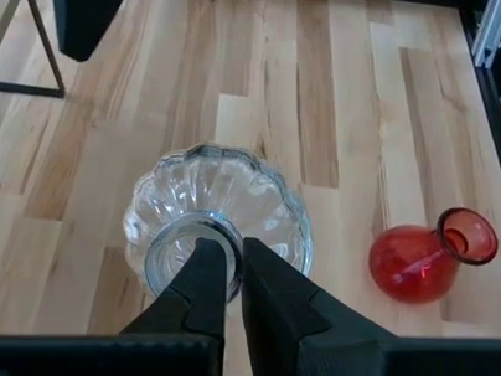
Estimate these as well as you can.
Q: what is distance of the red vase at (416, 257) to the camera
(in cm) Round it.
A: 32 cm
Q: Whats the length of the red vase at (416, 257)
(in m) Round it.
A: 0.10 m
